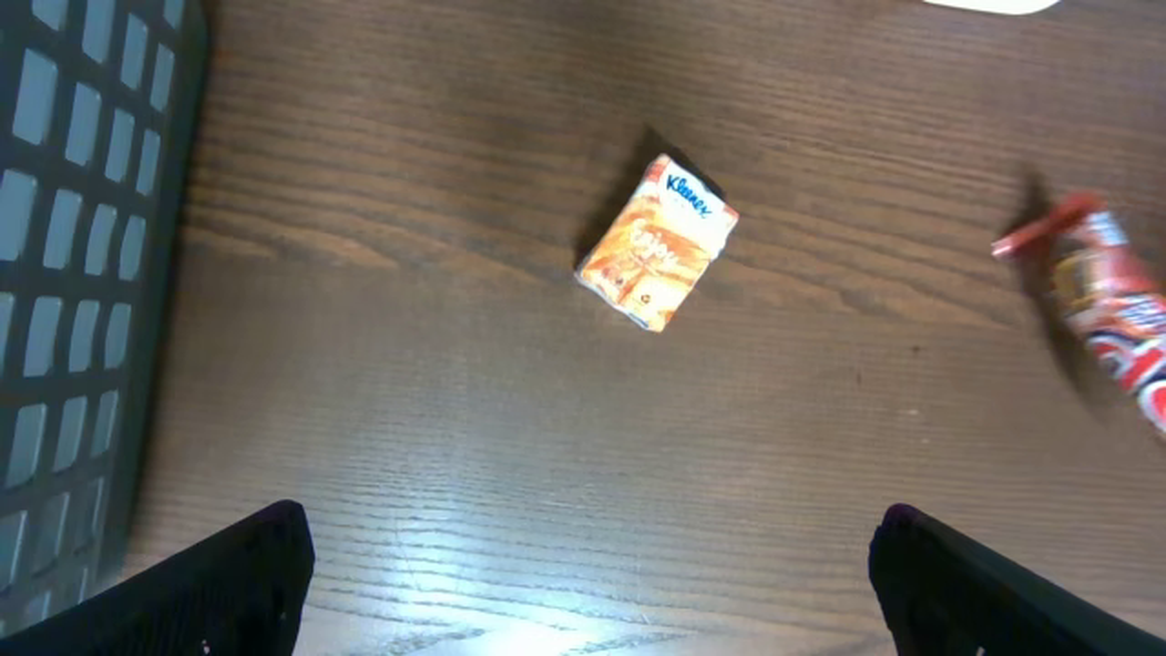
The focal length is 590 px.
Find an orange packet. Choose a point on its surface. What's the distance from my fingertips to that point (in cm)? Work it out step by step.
Where the fingertips would meet: at (583, 538), depth ≈ 9.5 cm
Orange packet: at (658, 248), depth ≈ 28.9 cm
Ahead = object depth − fingertip depth = 28.9 − 9.5 = 19.4 cm
Right of the fingertips ≈ 3.5 cm
Down from the fingertips ≈ -7.3 cm
Straight-line distance = √(ahead² + right² + down²) = √(19.4² + 3.5² + (-7.3)²) = 21.0 cm
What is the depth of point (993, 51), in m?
0.351
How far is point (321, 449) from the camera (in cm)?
29.7
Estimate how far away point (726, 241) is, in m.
0.327
